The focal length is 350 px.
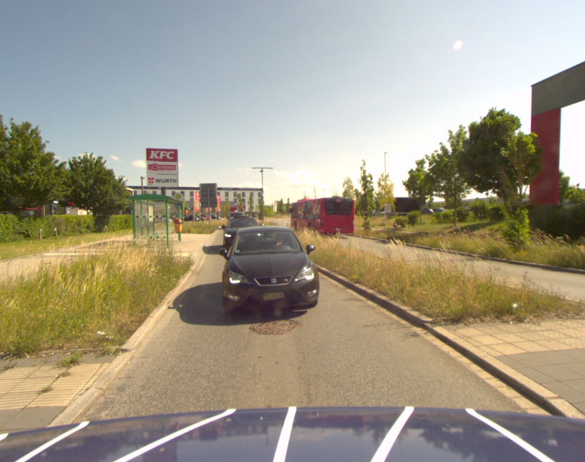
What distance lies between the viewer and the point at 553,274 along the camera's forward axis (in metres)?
10.5

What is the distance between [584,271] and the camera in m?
10.1

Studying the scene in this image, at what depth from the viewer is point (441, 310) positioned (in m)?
5.16

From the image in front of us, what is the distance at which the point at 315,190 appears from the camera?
4592cm

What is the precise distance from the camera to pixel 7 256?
516 inches

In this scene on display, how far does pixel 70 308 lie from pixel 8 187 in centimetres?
1588

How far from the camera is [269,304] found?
207 inches

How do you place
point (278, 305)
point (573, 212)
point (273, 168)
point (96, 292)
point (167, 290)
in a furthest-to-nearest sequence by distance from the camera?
point (273, 168) > point (573, 212) > point (167, 290) > point (96, 292) > point (278, 305)

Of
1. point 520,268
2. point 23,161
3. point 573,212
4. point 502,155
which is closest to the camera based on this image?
point 520,268

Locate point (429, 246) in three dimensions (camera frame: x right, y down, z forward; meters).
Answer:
(7.13, 0.78, 17.91)

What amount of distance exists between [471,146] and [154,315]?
23.7 metres

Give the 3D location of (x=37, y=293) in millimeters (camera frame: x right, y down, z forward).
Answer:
(-4690, 1145, 6358)

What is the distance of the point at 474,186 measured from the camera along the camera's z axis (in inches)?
999

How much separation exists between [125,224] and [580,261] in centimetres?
3608

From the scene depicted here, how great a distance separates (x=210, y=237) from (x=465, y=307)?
2236cm

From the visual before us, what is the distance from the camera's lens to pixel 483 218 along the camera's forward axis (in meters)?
32.3

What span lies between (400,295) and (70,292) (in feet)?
20.6

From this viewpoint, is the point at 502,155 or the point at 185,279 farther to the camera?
the point at 502,155

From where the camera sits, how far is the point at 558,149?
2700 centimetres

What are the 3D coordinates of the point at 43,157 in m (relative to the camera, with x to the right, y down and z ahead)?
(-13.41, -3.94, 18.67)

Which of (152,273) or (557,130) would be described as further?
(557,130)

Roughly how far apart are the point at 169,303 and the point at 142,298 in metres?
0.81

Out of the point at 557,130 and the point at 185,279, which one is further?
the point at 557,130
